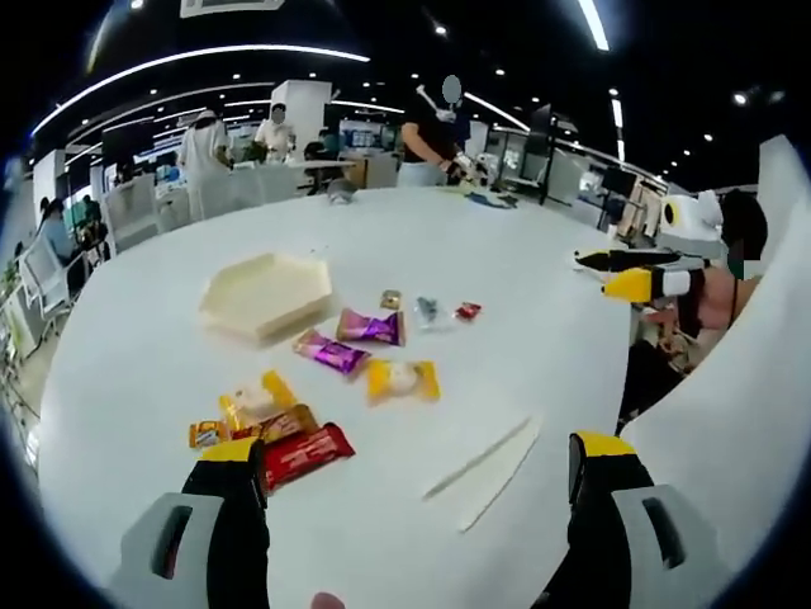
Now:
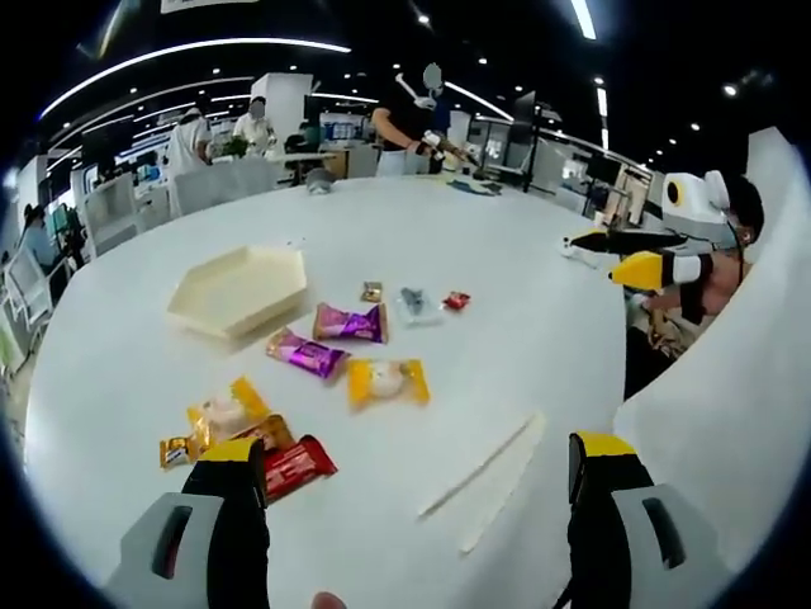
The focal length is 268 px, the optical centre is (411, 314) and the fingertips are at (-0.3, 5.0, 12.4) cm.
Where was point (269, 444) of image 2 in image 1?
[294, 429]
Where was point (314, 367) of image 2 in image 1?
[338, 364]
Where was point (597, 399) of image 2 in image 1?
[597, 403]
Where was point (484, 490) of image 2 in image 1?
[483, 476]
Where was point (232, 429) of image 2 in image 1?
[262, 414]
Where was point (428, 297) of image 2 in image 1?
[442, 306]
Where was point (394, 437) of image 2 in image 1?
[406, 427]
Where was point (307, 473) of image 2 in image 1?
[328, 454]
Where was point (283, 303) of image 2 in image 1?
[309, 307]
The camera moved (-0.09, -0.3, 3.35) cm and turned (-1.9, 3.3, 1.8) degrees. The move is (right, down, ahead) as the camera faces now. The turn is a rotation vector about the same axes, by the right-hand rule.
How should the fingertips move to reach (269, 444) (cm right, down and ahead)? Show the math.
Same point in image 1: (294, 429)
Lens distortion: too large to triangulate
Estimated depth ~ 16.4 cm
Right of the camera ~ -10.7 cm
Down from the camera ~ 9.8 cm
Offset = (right, down, depth) - fingertips = (-10.7, 9.8, 16.4) - (-0.3, 5.0, 12.4) = (-10.4, 4.8, 4.0) cm
If I closed now, would that point be between the fingertips? no
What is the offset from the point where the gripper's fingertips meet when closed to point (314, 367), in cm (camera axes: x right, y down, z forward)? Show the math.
Same point in image 1: (338, 364)
Lens distortion: small
Corrected for the turn = (338, 364) rotated by (1.9, -3.3, -1.8) degrees = (323, 358)
Parallax in x = 323 - 314 = 9 px, too small to triangulate
Estimated depth ~ 23.7 cm
Right of the camera ~ -9.1 cm
Down from the camera ~ 5.0 cm
Offset = (right, down, depth) - fingertips = (-9.1, 5.0, 23.7) - (-0.3, 5.0, 12.4) = (-8.8, 0.0, 11.3) cm
If I closed now, would that point be between the fingertips? no
